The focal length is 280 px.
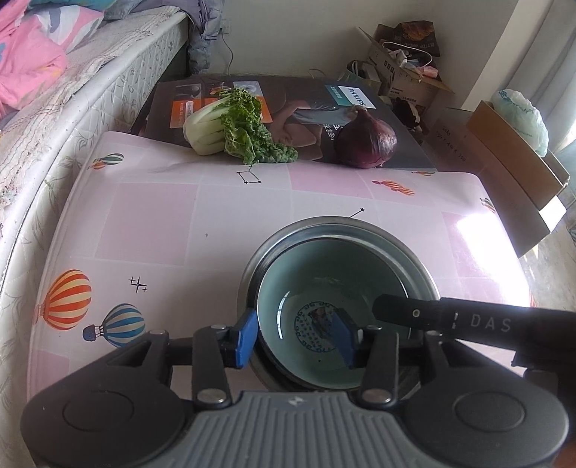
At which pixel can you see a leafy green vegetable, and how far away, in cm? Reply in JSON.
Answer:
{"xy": [232, 125], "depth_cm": 34.6}

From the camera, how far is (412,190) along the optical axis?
368 millimetres

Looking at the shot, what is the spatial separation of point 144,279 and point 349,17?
5.387ft

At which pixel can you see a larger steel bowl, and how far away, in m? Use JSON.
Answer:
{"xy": [416, 264], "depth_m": 0.232}

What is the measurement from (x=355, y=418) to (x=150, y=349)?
0.217 feet

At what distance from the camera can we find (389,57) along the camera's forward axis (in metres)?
1.180

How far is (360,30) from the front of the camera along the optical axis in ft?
4.096

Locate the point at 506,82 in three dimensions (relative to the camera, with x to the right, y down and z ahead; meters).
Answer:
(1.073, -0.780, 0.908)

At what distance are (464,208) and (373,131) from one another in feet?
0.603

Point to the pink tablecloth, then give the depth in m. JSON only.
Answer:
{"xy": [161, 219], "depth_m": 0.271}

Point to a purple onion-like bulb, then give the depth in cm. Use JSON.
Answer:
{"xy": [367, 144], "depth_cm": 39.6}

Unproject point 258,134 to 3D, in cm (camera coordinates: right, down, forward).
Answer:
(-4.0, -13.5, 36.3)

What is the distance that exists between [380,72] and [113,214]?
59.64 inches

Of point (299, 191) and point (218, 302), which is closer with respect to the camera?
point (218, 302)

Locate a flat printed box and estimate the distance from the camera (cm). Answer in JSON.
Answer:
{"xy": [292, 95], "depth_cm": 55.9}

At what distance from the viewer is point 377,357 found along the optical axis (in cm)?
7.7

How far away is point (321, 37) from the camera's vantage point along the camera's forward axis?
129.1cm

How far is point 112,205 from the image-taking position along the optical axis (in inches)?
10.72

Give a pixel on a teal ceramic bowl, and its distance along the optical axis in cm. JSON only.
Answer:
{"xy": [330, 271], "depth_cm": 20.3}

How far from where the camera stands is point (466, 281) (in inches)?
11.43

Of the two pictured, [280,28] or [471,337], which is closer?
[471,337]

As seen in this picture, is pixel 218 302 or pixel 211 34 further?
pixel 211 34

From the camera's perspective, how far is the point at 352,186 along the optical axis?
34.4 cm
